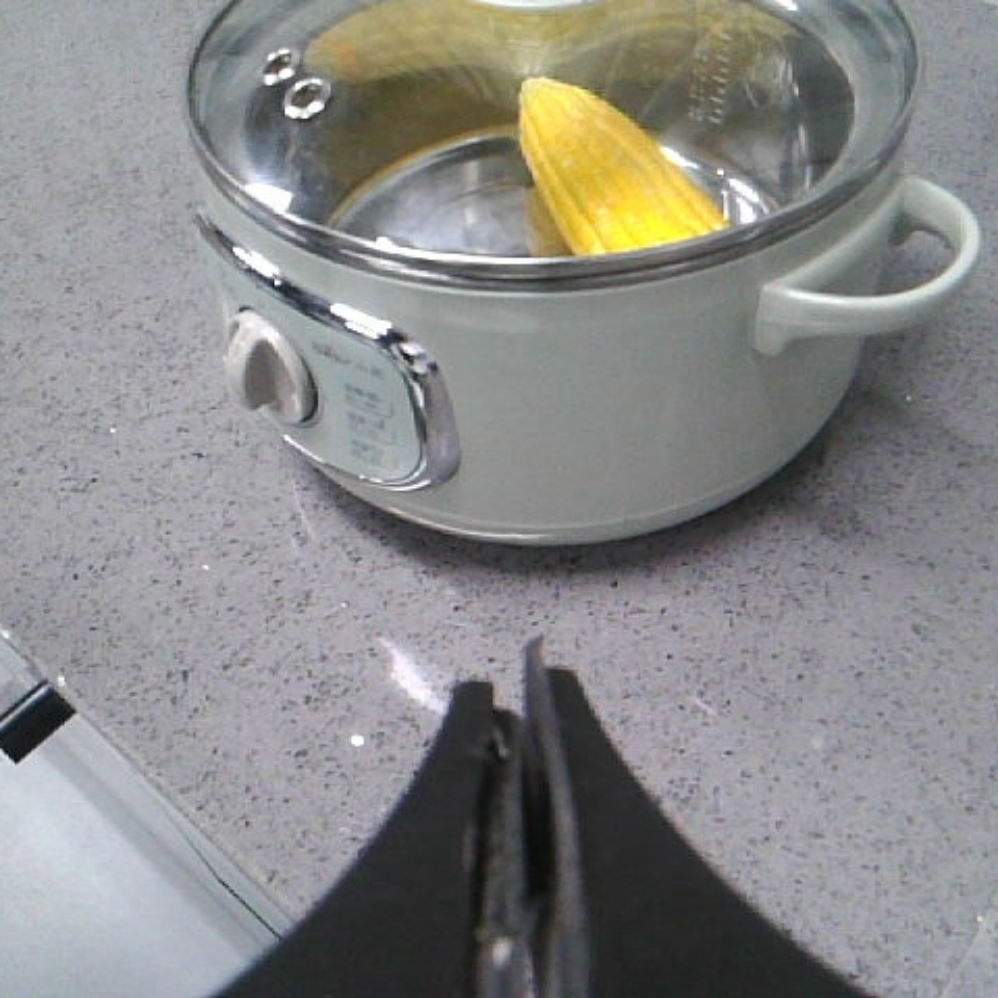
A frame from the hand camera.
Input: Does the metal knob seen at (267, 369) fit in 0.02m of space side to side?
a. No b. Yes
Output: a.
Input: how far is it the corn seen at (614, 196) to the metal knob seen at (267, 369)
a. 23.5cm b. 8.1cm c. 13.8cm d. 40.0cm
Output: c.
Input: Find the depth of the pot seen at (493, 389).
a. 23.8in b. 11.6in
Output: b.
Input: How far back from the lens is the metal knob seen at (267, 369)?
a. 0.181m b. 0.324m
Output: b.
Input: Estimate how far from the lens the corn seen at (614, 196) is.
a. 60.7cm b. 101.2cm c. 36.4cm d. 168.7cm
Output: c.
